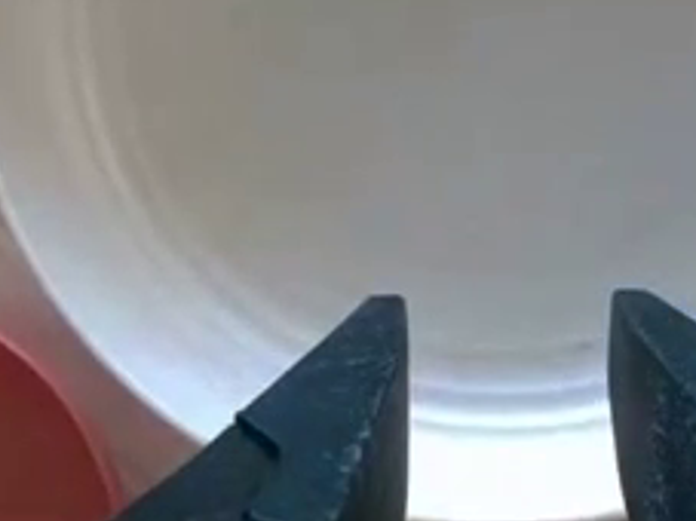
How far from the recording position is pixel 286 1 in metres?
0.20

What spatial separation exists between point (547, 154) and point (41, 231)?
99mm

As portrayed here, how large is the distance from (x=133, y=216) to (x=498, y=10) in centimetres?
8.4

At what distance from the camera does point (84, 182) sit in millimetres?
199

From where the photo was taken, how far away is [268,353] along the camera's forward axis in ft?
0.65

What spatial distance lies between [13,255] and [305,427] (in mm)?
352

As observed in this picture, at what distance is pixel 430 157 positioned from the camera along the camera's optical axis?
0.666ft

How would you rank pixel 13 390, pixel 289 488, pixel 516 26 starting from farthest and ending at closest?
pixel 13 390
pixel 516 26
pixel 289 488

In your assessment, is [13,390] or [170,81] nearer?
[170,81]

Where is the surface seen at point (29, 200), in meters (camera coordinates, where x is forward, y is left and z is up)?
(0.193, 0.060, 0.012)

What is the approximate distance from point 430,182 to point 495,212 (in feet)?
0.05

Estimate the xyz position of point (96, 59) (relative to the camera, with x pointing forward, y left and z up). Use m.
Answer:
(0.202, 0.051, 0.041)

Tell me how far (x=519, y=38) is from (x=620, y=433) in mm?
118

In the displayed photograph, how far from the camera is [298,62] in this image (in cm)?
20.7

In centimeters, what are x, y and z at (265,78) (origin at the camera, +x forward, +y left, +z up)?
(20.7, 1.7, 3.8)

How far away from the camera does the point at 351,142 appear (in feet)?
0.68

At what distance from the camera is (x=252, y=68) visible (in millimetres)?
207

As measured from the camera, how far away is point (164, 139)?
205 mm

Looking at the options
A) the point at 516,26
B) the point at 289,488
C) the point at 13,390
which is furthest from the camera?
the point at 13,390

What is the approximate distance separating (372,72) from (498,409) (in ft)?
0.24

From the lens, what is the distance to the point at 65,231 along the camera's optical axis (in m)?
0.20

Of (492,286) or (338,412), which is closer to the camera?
(338,412)
